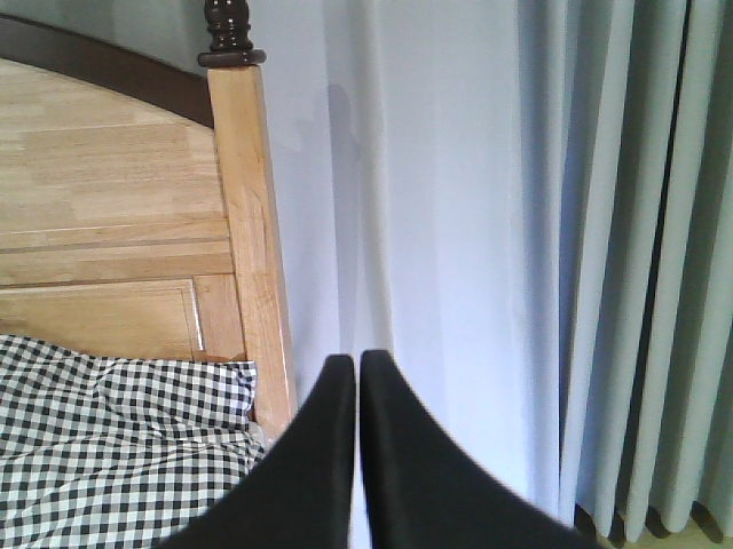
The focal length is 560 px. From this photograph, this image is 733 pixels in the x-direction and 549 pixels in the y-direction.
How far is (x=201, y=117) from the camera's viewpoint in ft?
2.609

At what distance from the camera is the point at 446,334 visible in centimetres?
103.2

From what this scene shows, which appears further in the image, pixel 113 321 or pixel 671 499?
pixel 671 499

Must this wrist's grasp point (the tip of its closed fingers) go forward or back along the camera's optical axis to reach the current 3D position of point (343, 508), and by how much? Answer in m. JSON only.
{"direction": "back", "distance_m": 0.053}

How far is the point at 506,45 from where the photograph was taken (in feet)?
2.870

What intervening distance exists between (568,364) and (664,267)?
24.2 centimetres

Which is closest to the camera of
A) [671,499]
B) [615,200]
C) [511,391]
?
[615,200]

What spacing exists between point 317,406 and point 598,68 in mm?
926

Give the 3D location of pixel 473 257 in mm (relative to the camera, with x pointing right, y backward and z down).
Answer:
(202, -985, 12)

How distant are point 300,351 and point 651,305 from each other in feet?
2.123

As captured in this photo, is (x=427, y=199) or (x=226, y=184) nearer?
(x=226, y=184)

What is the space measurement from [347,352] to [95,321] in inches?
16.30

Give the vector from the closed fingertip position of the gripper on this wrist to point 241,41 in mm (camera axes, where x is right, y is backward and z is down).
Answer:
(-155, -644, -310)

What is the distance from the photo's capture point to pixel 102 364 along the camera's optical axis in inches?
34.93

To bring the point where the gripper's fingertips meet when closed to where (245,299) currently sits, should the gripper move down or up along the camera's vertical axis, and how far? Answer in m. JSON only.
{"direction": "down", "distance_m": 0.043}

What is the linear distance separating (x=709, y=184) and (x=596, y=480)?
0.656m

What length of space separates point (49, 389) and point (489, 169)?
0.743 metres

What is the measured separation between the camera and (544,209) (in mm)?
968

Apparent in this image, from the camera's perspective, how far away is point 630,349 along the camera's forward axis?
1092 millimetres

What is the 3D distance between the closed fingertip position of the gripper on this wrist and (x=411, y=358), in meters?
0.941

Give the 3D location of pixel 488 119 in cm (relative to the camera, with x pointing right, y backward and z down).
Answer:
(20.9, -90.9, -20.9)

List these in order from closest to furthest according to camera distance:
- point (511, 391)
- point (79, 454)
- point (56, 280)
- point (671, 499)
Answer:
point (79, 454) < point (56, 280) < point (511, 391) < point (671, 499)

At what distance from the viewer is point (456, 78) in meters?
0.888

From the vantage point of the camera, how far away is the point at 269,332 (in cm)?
87.3

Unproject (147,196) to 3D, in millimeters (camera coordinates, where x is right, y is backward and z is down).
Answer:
(-305, -829, -80)

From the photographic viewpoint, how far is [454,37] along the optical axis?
86.9 cm

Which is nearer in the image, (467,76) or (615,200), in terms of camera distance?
(467,76)
